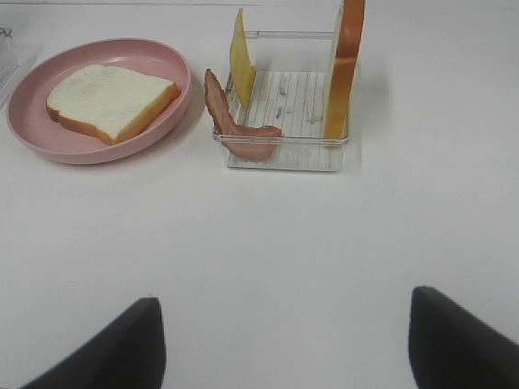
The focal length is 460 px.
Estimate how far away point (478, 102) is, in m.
0.529
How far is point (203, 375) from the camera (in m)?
0.347
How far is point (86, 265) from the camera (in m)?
0.413
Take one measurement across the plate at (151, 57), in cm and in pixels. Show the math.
True size ~ 20.1 cm
Opposite edges: (12, 131), (190, 72)
Size in pixels = sqrt((190 - 12)**2 + (131 - 72)**2) = 188 px
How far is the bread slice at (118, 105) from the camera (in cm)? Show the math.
True size ~ 13.0 cm
Opposite edges: (52, 88), (156, 116)
Size in pixels = sqrt((156 - 52)**2 + (116 - 88)**2) = 108 px
Depth = focal length * true size / size in pixels = 460 * 13.0 / 108 = 55.4 cm
